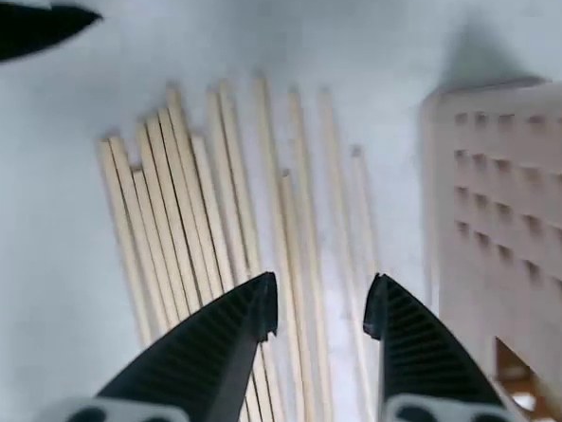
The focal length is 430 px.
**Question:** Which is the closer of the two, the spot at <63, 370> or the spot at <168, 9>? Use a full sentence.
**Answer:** Of the two, the spot at <63, 370> and the spot at <168, 9>, the one nearest the camera is the spot at <168, 9>.

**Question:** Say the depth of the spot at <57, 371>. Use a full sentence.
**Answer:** Looking through the camera, the spot at <57, 371> is about 239 mm away.

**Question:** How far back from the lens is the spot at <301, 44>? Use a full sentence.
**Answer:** Along the camera's viewing axis, the spot at <301, 44> is 219 mm out.

